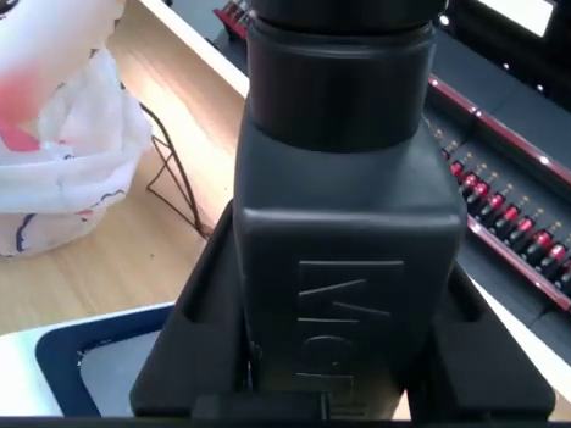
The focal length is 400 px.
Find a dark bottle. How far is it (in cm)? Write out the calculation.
Location: (542, 239)
Endpoints: (527, 262), (555, 222)
Apparent span = √((555 − 527)² + (262 − 222)²) = 49 px
True span ≈ 19.0 cm
Distance = focal length × true span / apparent span = 400 × 19.0 / 49 = 155.1 cm
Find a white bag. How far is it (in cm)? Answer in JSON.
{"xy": [7, 193], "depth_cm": 18.7}
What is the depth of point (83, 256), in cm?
27.9
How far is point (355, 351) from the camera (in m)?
0.075
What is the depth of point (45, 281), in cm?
23.7
